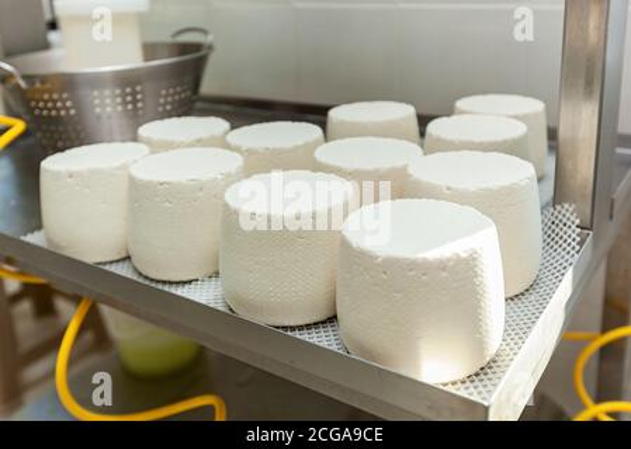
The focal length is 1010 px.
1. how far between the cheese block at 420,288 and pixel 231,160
around 12.2 inches
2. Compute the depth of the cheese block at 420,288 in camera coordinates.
around 32.3 inches
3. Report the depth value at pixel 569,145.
around 38.4 inches
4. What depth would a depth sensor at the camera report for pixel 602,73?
around 36.9 inches
